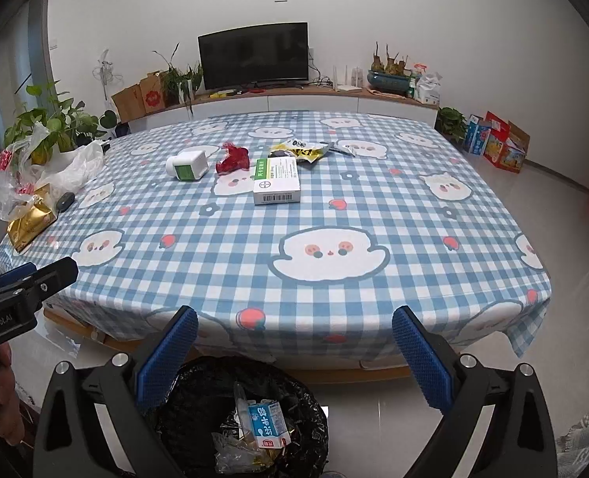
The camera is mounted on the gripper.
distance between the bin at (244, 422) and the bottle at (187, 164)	505 mm
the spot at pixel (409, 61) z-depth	1216 mm
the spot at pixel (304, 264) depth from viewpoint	246 mm
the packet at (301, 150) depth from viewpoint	382 mm
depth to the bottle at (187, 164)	346 mm
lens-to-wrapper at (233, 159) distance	377 mm
